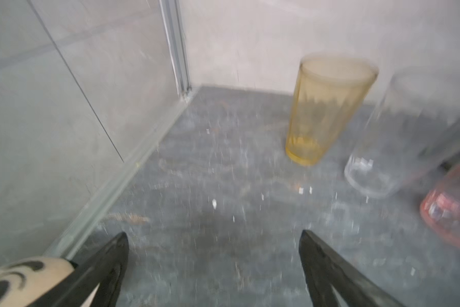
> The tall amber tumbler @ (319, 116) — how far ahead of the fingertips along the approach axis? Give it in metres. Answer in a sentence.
The tall amber tumbler @ (319, 116) lies ahead of the gripper tips, along the gripper axis, by 0.153 metres.
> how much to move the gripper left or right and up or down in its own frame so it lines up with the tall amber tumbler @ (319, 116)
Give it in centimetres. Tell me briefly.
You'd move 13.6 centimetres right and 2.0 centimetres up.
